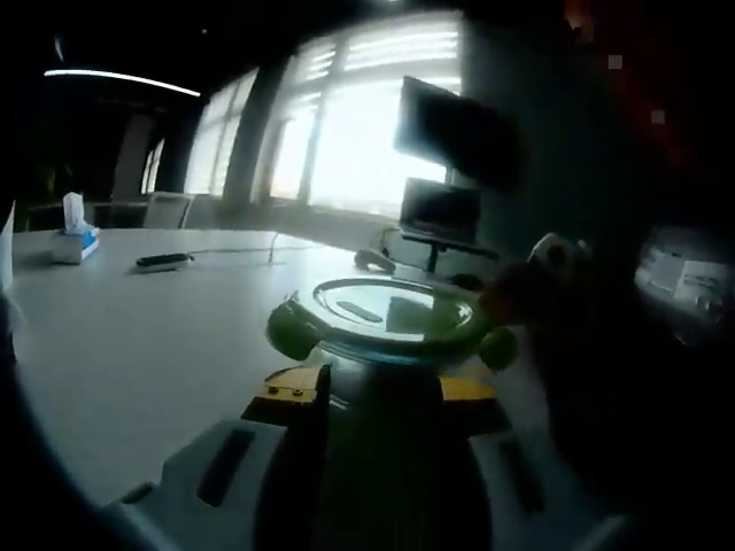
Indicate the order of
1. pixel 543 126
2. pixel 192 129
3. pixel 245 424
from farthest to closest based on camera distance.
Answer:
pixel 192 129
pixel 543 126
pixel 245 424

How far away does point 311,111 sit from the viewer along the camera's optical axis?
5.743 ft

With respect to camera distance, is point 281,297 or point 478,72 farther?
point 478,72

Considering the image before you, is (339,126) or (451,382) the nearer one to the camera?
(451,382)

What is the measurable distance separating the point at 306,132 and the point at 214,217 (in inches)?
60.13

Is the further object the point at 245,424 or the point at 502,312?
the point at 502,312

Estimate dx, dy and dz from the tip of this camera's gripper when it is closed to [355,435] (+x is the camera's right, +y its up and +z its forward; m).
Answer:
(-0.009, -0.060, 0.005)

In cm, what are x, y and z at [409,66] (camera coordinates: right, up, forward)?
(26.2, 147.5, 133.9)

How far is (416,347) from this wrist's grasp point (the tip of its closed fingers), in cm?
2.6

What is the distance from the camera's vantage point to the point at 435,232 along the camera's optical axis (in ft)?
3.402

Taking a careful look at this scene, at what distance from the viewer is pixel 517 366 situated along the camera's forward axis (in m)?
0.248

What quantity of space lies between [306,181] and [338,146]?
1.248 ft

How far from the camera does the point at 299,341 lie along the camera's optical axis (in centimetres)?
13.5

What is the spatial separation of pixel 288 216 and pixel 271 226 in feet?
0.740

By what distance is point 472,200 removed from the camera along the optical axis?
3.428ft

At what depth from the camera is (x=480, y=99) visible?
3.646ft

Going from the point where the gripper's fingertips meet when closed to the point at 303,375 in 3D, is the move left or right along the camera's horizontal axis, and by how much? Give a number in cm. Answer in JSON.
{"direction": "left", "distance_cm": 2.8}

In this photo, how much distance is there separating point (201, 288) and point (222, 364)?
0.651ft

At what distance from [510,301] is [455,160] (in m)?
0.843

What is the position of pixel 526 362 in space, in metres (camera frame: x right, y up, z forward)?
(0.205, -0.131, 0.261)

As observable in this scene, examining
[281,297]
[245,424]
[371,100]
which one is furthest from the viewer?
[371,100]

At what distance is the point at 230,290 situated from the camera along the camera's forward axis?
1.068ft

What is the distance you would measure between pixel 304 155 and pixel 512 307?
6.435 feet

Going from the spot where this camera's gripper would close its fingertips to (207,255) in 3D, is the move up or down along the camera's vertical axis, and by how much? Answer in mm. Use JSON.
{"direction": "up", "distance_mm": 74}

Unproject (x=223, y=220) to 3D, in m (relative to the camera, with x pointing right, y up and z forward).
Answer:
(-1.646, 0.483, 2.264)

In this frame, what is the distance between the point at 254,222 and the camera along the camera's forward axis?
200.0cm

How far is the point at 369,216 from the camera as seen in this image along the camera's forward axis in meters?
1.580
